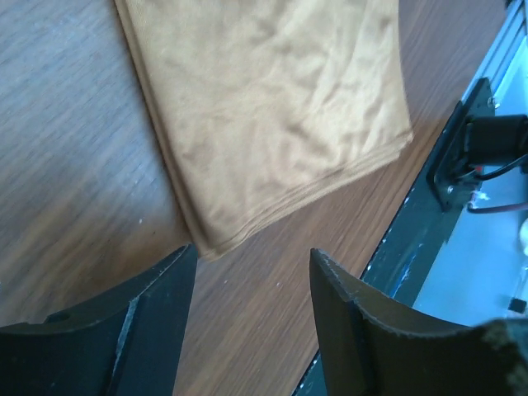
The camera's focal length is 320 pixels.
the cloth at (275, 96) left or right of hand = right
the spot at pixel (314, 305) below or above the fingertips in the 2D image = below
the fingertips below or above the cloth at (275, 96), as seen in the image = below
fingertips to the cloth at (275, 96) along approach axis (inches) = 5
